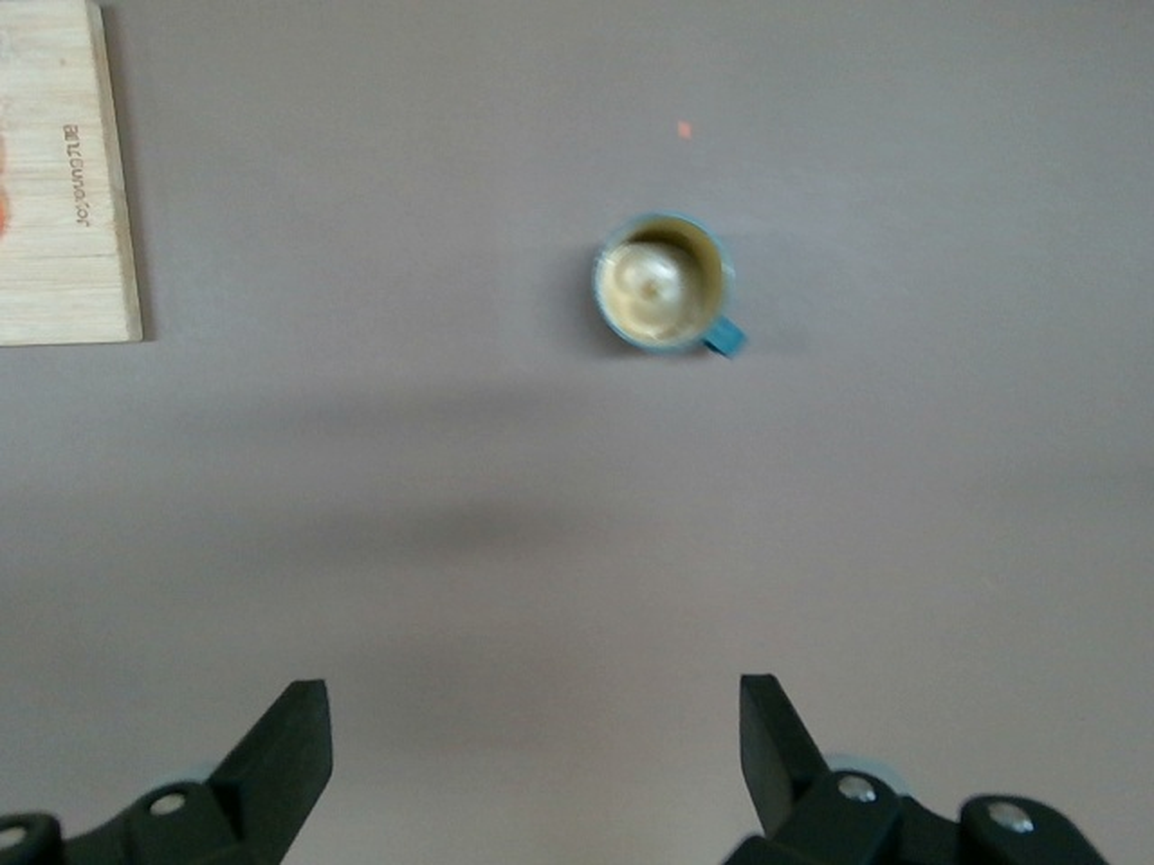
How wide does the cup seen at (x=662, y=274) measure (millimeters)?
Looks like 95 millimeters.
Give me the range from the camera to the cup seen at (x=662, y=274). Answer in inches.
The camera is 20.1 inches from the cup seen at (x=662, y=274).
